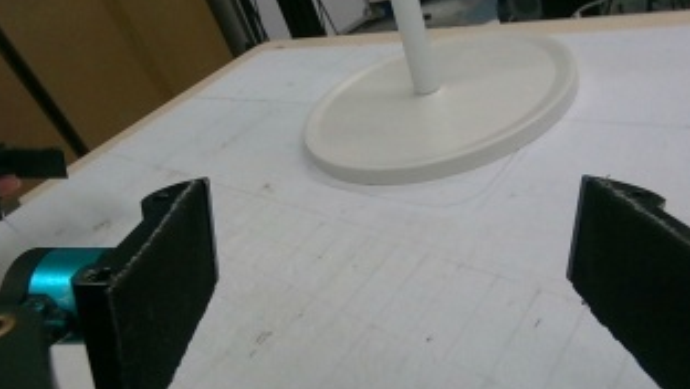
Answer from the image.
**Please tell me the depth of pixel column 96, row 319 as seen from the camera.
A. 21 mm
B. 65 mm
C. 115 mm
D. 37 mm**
B

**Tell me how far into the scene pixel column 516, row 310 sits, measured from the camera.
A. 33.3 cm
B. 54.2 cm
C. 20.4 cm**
C

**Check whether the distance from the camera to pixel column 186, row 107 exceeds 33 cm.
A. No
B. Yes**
B

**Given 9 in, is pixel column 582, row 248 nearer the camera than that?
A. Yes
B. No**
A

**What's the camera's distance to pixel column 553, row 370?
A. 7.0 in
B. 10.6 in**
A

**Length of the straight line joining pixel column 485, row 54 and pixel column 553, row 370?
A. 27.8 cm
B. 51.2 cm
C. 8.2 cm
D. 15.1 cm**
A

